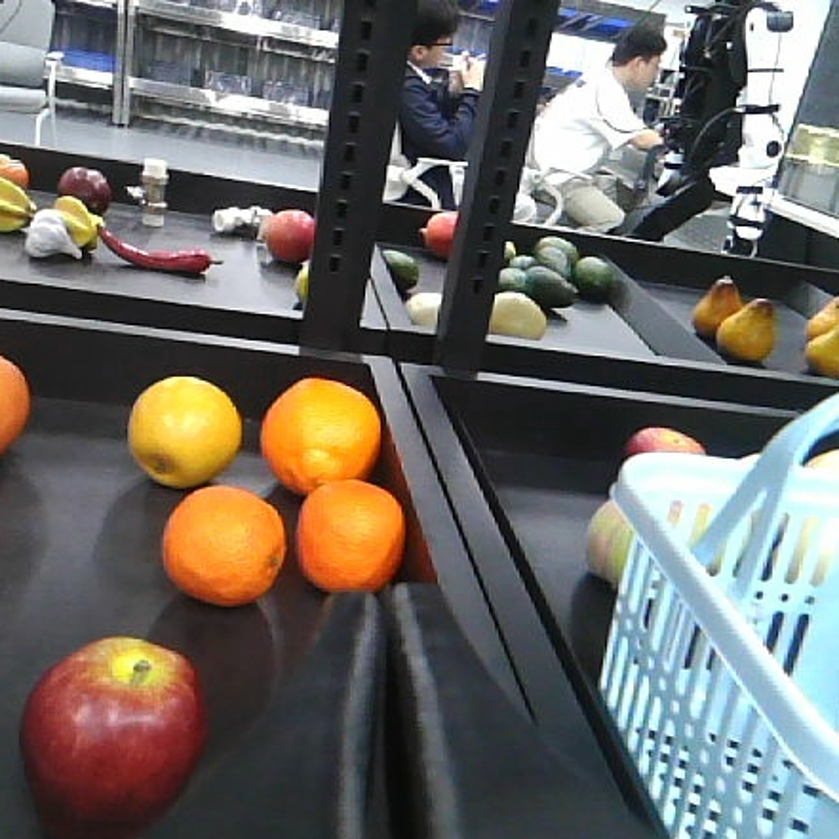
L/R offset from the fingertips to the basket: Right 6 inches
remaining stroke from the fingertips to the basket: 6 inches
